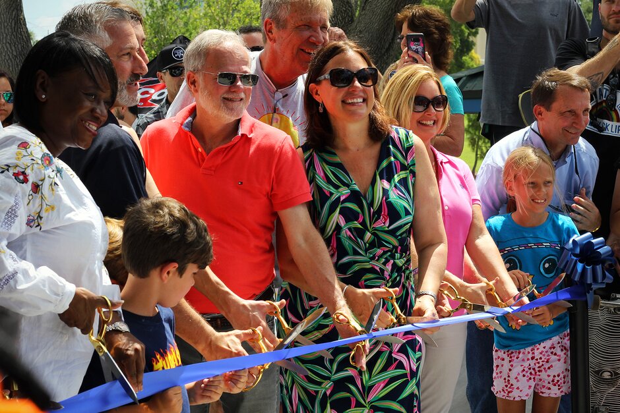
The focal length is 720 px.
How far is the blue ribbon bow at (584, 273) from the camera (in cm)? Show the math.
Edge pixels: (569, 239), (605, 285)
True span: about 29.6 cm
Span in the image = sqrt((605 - 569)^2 + (285 - 239)^2) = 58 px
Distance from the camera = focal length * true span / span in the image = 720 * 29.6 / 58 = 367.4 cm
